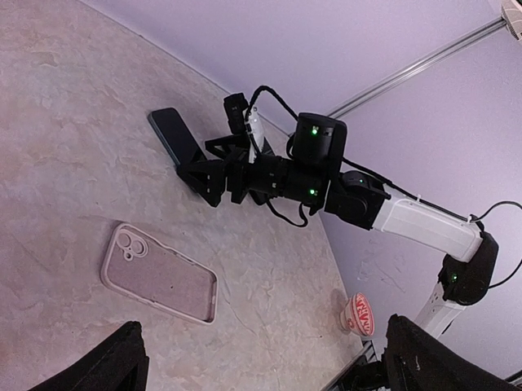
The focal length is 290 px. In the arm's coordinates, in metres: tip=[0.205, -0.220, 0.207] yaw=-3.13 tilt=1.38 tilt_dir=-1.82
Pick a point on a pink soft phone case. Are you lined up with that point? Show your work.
Pink soft phone case: at (143, 269)
Going straight down, the gripper lands at: (75, 361)
Gap right in the image ≈ 0.045 m
Gap up in the image ≈ 0.121 m
Image right, in the arm's axes = (cos(yaw), sin(yaw)) = (cos(-3.13), sin(-3.13)) = (-1.000, -0.012)
Image up, in the arm's axes = (-sin(yaw), cos(yaw)) = (0.012, -1.000)
Move = gap right * image right + gap up * image up = 0.045 * (-1.000, -0.012) + 0.121 * (0.012, -1.000) = (-0.044, -0.122) m
New position = tip + move = (0.205, -0.220) + (-0.044, -0.122) = (0.161, -0.342) m
Distance to move = sqrt((-0.044)^2 + (-0.122)^2) = 0.130 m
Lined up (within 0.02 m)? 0.130 >= 0.02, so no
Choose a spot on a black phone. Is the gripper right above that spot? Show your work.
Black phone: at (169, 126)
Going straight down, the gripper lands at: (75, 361)
Gap right in the image ≈ 0.006 m
Gap up in the image ≈ 0.351 m
Image right, in the arm's axes = (cos(yaw), sin(yaw)) = (cos(-3.13), sin(-3.13)) = (-1.000, -0.012)
Image up, in the arm's axes = (-sin(yaw), cos(yaw)) = (0.012, -1.000)
Move = gap right * image right + gap up * image up = 0.006 * (-1.000, -0.012) + 0.351 * (0.012, -1.000) = (-0.002, -0.351) m
New position = tip + move = (0.205, -0.220) + (-0.002, -0.351) = (0.203, -0.571) m
Distance to move = sqrt((-0.002)^2 + (-0.351)^2) = 0.351 m
Lined up (within 0.02 m)? 0.351 >= 0.02, so no
